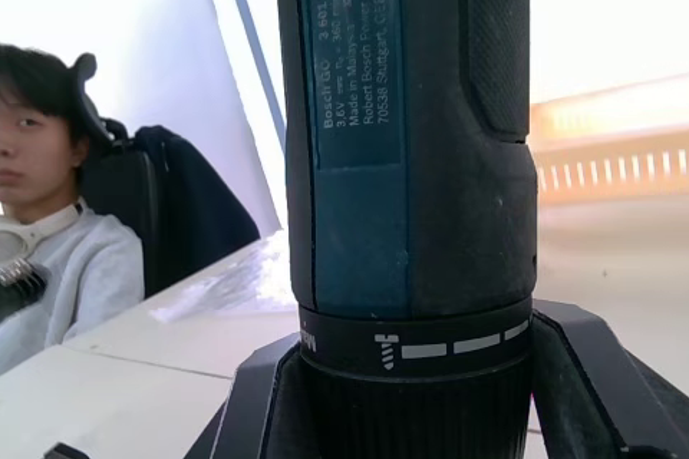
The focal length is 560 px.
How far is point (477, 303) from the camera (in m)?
0.07
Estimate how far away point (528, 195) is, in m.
0.08
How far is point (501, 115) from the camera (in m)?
0.07
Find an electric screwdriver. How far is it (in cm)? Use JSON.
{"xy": [408, 58], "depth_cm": 6.7}
